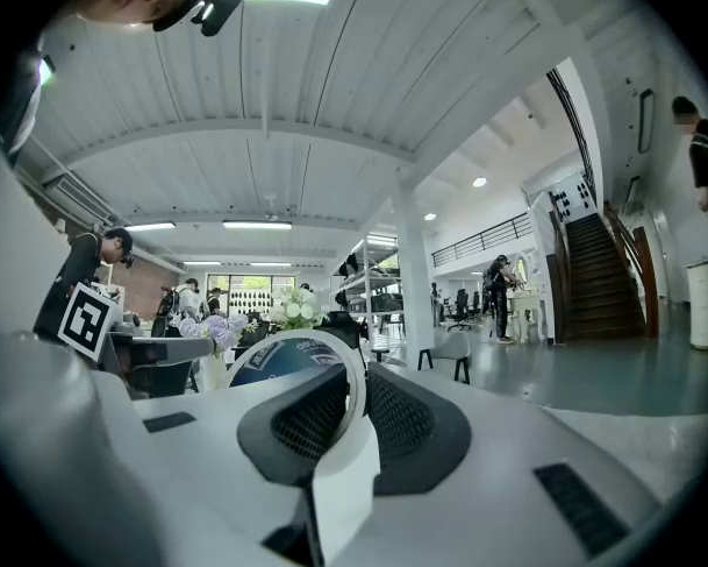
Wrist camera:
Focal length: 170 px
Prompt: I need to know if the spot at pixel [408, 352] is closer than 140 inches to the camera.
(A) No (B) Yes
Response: (B)

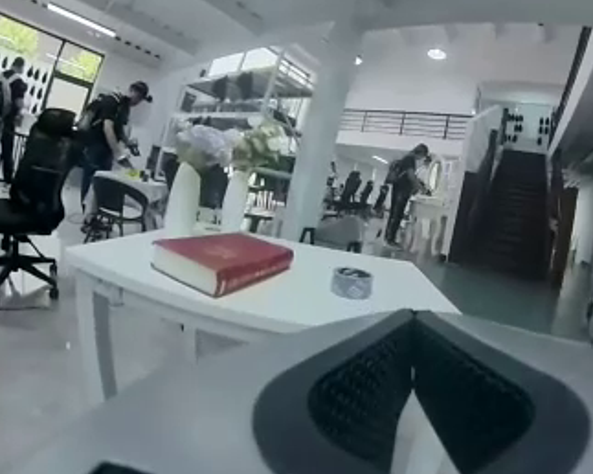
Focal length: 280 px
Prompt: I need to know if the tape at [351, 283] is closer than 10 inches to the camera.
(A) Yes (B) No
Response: (B)

